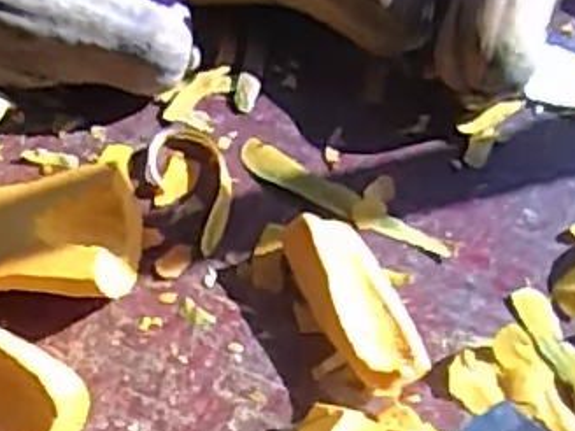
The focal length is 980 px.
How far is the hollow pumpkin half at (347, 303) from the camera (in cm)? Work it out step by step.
Endpoints: (300, 214), (400, 390)
Physical size ≈ 16.8 cm
Size in the image = √((400 − 300)² + (390 − 214)²) = 202 px
Distance from the camera = focal length × physical size ÷ size in the image = 980 × 16.8 ÷ 202 = 81.5 cm
